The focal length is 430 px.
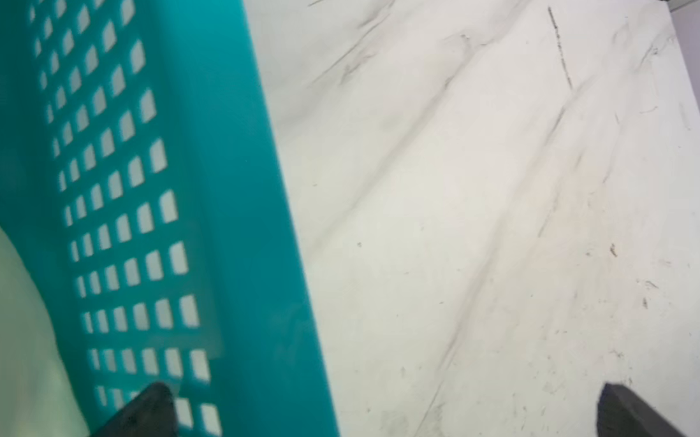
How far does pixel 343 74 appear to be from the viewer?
22.5 cm

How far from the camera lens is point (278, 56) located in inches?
8.20

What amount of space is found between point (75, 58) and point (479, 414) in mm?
240

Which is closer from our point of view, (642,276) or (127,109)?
(127,109)

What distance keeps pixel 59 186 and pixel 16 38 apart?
5.5 centimetres

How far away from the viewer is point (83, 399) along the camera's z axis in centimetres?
17.1

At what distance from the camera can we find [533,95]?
309mm

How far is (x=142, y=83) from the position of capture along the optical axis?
10.7 centimetres

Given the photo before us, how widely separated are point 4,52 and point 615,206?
399 mm

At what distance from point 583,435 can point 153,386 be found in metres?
0.289

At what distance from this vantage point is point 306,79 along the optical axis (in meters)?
0.215

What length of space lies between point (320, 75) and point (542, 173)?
0.595 feet

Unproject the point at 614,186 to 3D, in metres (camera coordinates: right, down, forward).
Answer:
(0.230, -0.026, 0.352)

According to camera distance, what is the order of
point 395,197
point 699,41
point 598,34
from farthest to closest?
point 699,41, point 598,34, point 395,197

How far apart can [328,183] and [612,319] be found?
25.5 cm

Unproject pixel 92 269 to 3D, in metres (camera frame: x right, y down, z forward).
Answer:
(-0.083, 0.014, 0.153)

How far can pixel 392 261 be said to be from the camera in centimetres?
22.7

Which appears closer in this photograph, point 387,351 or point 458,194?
point 387,351

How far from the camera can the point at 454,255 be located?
249mm

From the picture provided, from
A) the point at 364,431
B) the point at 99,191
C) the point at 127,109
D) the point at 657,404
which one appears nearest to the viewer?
the point at 127,109

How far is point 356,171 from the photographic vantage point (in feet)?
0.730

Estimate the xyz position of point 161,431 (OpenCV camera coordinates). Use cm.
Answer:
(-3.8, 4.0, 9.8)

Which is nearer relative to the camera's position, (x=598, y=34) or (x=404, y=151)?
(x=404, y=151)
